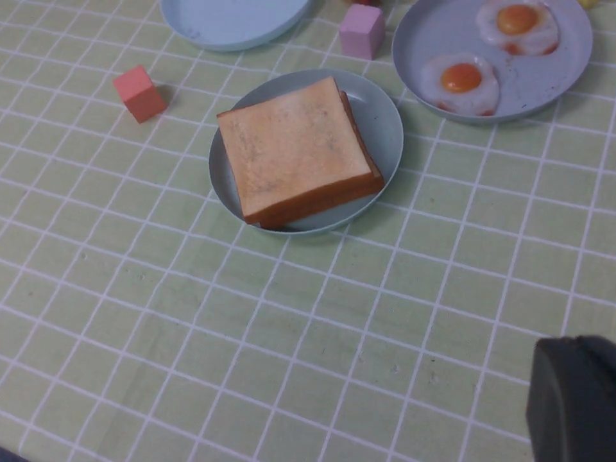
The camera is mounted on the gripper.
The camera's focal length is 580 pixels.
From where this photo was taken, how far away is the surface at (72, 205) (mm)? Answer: 603 millimetres
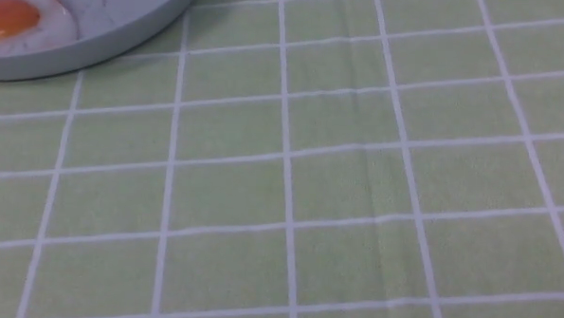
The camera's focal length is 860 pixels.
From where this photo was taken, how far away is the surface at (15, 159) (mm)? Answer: 357 millimetres
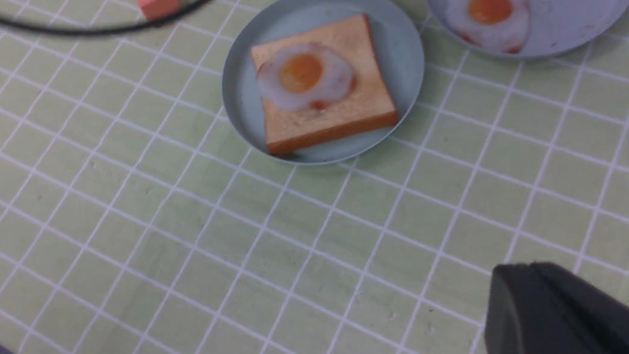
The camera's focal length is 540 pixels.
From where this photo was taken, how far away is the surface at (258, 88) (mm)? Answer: 489 millimetres
